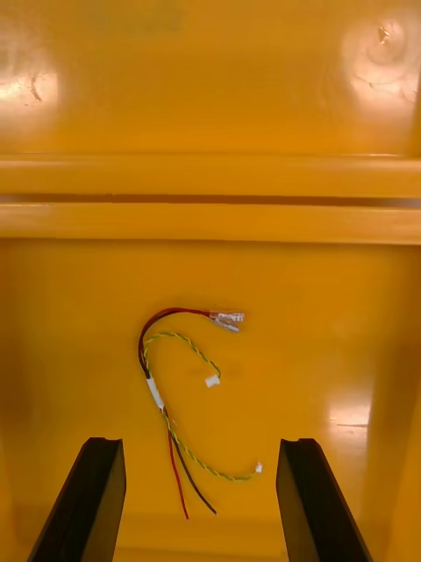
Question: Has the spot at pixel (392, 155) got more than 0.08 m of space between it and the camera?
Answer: yes

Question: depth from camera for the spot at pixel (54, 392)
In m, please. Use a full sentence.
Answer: The distance from the camera to the spot at pixel (54, 392) is 0.24 m.

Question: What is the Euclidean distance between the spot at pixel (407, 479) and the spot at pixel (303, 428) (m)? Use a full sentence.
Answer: The spot at pixel (407, 479) and the spot at pixel (303, 428) sit about 0.08 m from each other.

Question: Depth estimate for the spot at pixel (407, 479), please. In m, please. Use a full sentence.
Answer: The depth of the spot at pixel (407, 479) is 0.24 m.

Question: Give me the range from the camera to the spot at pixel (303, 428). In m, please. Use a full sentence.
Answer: The camera sees the spot at pixel (303, 428) at a depth of 0.24 m.

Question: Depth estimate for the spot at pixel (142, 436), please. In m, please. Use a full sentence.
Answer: From where the picture was taken, the spot at pixel (142, 436) is about 0.25 m away.

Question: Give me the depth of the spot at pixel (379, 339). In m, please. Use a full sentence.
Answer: The depth of the spot at pixel (379, 339) is 0.22 m.

